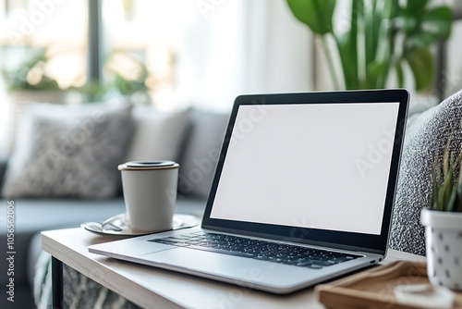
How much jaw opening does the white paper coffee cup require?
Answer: 7.1cm
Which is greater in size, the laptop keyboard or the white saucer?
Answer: The laptop keyboard
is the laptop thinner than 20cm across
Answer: No
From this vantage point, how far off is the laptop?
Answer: 110.6cm
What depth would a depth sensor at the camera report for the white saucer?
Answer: 117.1cm
